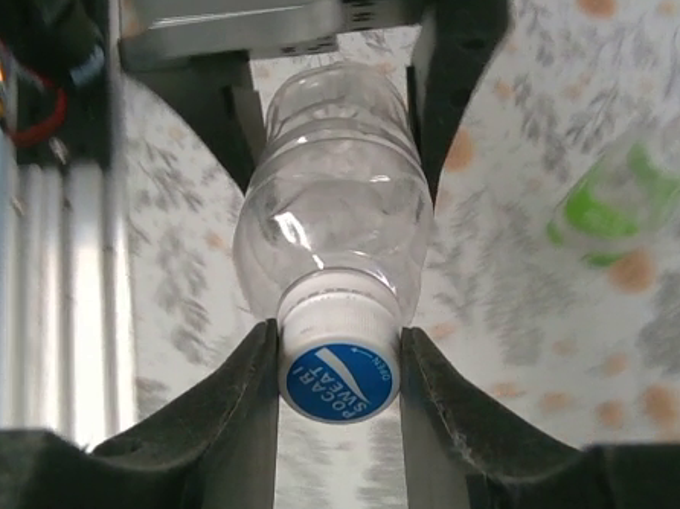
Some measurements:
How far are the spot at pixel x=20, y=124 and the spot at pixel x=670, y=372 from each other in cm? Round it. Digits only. 53
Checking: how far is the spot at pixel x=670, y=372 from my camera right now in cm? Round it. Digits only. 44
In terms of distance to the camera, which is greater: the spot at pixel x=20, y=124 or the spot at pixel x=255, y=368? spot at pixel x=20, y=124
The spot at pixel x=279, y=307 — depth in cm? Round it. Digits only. 15
